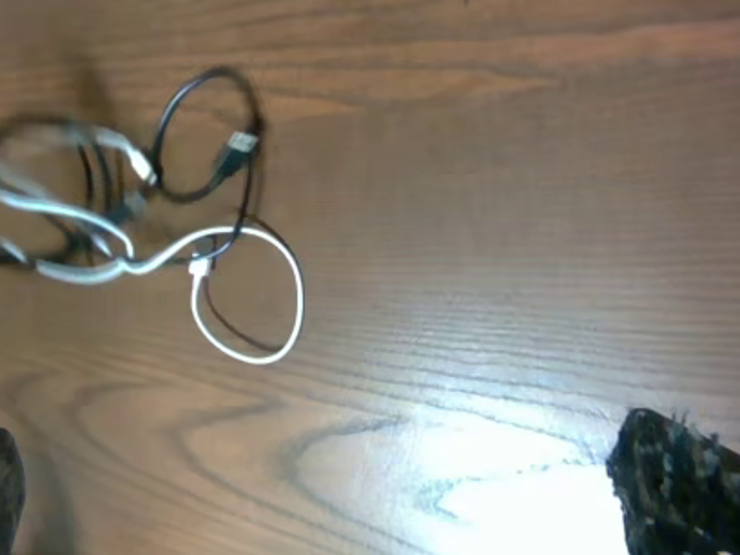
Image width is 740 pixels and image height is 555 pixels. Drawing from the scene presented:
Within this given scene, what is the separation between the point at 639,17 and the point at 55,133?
40.3 centimetres

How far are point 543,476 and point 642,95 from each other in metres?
0.19

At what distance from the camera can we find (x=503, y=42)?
0.30 metres

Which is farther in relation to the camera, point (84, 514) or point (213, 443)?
point (84, 514)

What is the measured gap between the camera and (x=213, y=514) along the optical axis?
41.4 centimetres

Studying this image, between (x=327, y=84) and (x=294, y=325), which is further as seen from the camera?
(x=294, y=325)

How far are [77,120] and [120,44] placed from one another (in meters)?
0.07

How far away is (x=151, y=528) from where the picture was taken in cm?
44.2

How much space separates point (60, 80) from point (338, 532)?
0.39 meters

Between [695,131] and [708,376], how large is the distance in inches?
4.33

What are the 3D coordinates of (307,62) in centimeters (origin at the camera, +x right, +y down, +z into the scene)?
(-3.8, -12.8, 34.5)

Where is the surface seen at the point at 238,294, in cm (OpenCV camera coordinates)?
(-8.8, 1.1, 38.3)

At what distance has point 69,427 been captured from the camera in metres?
0.47

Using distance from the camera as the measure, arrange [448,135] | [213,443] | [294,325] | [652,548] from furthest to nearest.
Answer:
[213,443]
[294,325]
[448,135]
[652,548]

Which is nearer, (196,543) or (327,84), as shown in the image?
(327,84)

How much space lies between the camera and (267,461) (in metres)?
0.39

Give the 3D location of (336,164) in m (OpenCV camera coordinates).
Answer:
(-0.021, -0.067, 0.345)

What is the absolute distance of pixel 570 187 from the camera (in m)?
0.30

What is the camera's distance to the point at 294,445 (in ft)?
1.25

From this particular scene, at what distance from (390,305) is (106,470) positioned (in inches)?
11.30

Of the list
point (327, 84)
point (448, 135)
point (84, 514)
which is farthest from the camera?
point (84, 514)

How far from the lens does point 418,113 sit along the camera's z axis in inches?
12.70

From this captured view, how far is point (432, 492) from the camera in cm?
34.5
